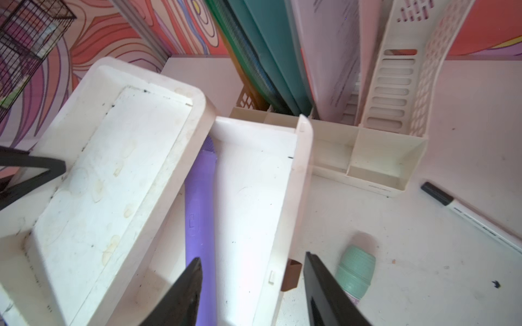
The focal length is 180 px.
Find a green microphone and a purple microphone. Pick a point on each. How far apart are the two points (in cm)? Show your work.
Green microphone: at (355, 270), depth ~ 27.0 cm
Purple microphone: at (199, 203), depth ~ 21.7 cm
Difference across the image ~ 24.0 cm
Depth difference = 27.0 - 21.7 = 5.3 cm
Straight-line distance = sqrt(difference across the image**2 + depth difference**2) = sqrt(24.0**2 + 5.3**2) = 24.6 cm
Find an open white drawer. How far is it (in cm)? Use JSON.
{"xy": [299, 174], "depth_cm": 16.1}
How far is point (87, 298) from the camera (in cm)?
16.2
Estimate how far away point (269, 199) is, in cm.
22.5
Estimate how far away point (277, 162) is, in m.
0.235
